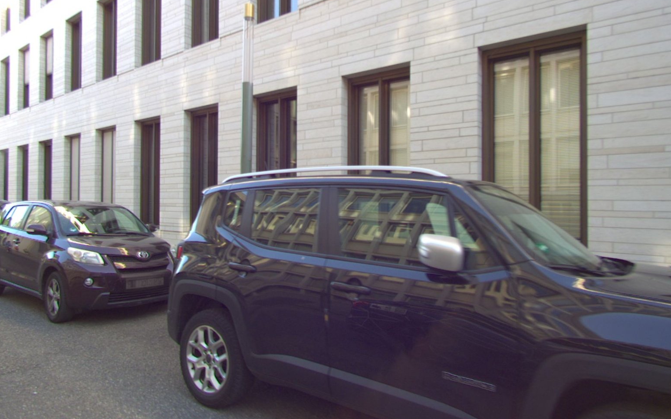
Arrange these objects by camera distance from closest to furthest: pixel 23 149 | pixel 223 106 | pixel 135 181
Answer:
1. pixel 223 106
2. pixel 135 181
3. pixel 23 149

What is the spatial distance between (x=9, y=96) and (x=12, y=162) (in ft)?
12.0

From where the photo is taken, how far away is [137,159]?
11977 millimetres

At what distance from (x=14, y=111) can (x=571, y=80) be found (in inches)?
815

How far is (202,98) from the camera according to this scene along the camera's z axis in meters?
10.1

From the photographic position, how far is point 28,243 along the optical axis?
563cm

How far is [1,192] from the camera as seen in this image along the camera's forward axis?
61.9 feet

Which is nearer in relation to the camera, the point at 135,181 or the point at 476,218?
the point at 476,218

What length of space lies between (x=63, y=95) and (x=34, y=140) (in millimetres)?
3044

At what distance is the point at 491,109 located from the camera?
6.59 metres

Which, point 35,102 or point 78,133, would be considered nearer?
point 78,133

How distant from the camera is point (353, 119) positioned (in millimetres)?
7972

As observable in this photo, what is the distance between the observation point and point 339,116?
7.82 meters

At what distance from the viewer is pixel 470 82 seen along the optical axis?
6.49 metres

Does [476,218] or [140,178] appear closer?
[476,218]

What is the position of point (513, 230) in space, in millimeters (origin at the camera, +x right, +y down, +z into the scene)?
(836, 94, 2134)

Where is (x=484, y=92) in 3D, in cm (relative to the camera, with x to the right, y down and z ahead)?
(219, -169, 656)

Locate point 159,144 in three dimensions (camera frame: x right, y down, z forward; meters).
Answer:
(-4.68, -1.69, 11.13)

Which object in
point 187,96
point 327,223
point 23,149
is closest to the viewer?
point 327,223

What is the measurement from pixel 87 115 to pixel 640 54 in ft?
47.3

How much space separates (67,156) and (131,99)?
4.85 meters

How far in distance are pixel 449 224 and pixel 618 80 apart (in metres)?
4.58

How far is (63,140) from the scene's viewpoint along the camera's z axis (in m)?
14.6
